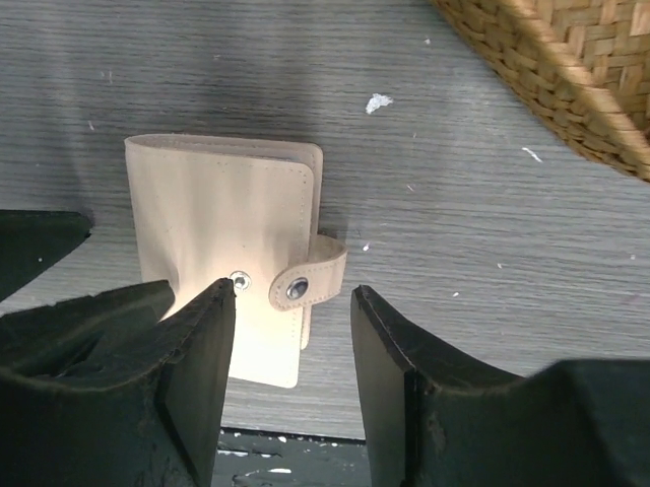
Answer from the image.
The range from the camera to point [595, 253] is 19.9 centimetres.
In this image, the depth of point [453, 135] is roughly 17.6 centimetres.
Of point [43, 211] and point [626, 279], the one farther from the camera is point [626, 279].
